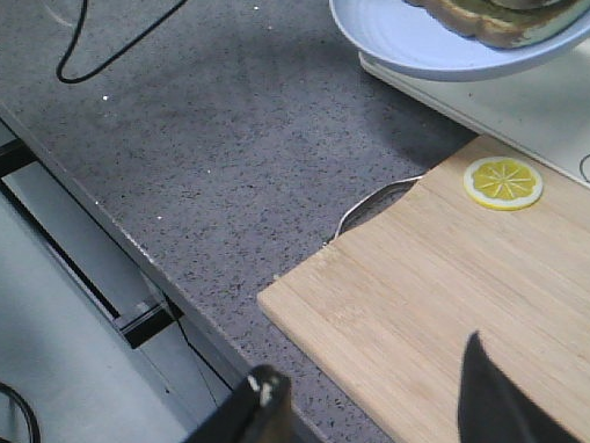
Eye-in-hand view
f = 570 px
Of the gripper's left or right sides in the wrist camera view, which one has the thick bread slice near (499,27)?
Right
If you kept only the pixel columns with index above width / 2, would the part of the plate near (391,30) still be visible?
Yes
